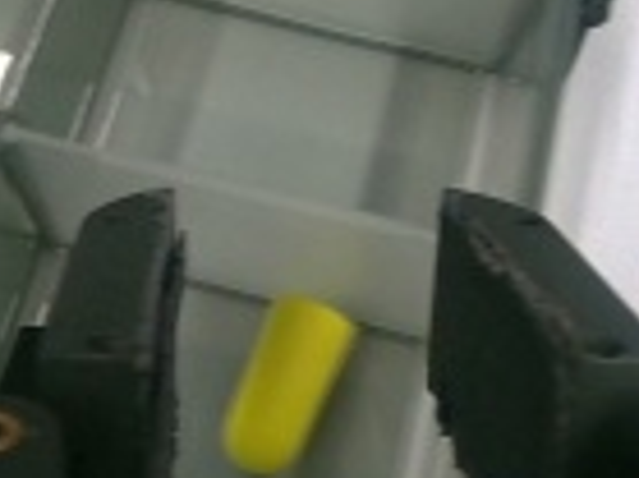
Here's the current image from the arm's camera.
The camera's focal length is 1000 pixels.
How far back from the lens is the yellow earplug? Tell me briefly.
Roughly 13.9 cm from the viewpoint.
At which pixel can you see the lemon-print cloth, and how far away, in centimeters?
I can't find the lemon-print cloth in this picture.
